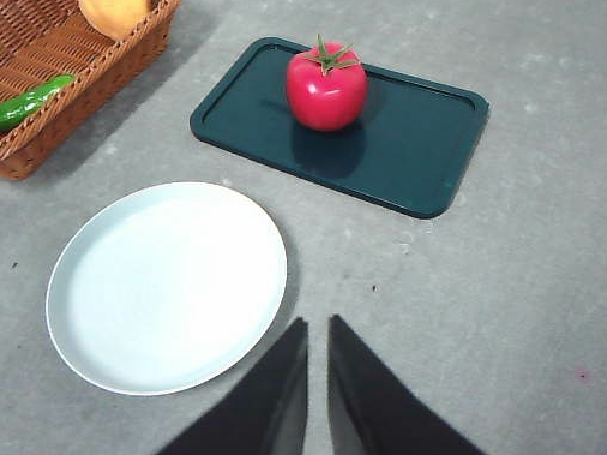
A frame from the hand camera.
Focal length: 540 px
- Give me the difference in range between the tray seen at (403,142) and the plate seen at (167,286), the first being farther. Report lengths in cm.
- 6.9 cm
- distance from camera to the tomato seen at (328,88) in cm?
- 46.6 cm
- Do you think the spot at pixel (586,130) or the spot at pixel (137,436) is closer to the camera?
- The spot at pixel (137,436)
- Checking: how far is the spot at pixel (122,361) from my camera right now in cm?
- 40.4 cm
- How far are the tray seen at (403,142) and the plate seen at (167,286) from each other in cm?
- 24.9 cm
